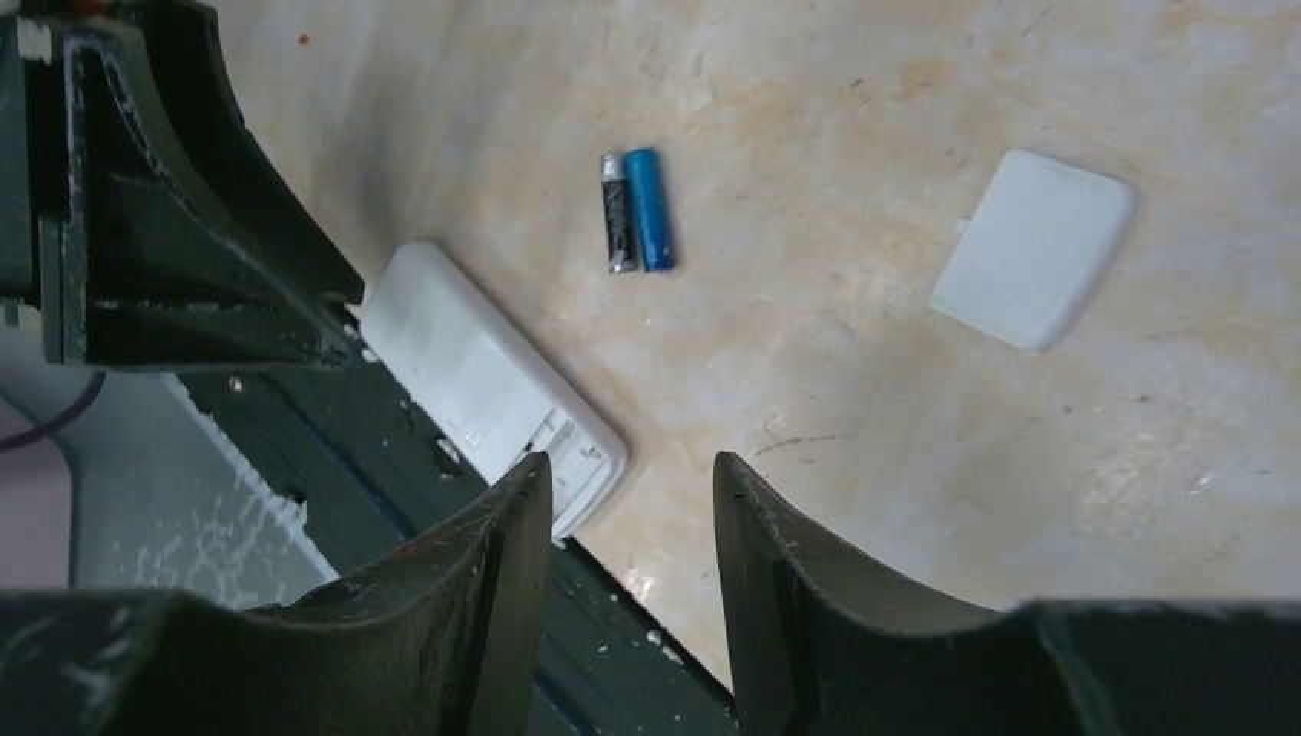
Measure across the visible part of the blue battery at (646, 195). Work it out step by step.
Actual size ≈ 4.3 cm
Opposite edges: (638, 148), (660, 271)
Size in pixels = √((660 − 638)² + (271 − 148)²) = 125 px
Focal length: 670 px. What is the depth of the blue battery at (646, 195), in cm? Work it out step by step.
Depth = focal length × actual size ÷ size in pixels = 670 × 4.3 ÷ 125 = 23.0 cm
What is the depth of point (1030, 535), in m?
0.20
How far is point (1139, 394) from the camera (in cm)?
18.0
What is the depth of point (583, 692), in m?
0.28
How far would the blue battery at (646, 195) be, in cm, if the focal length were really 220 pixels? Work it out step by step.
Depth = focal length × actual size ÷ size in pixels = 220 × 4.3 ÷ 125 = 7.6 cm
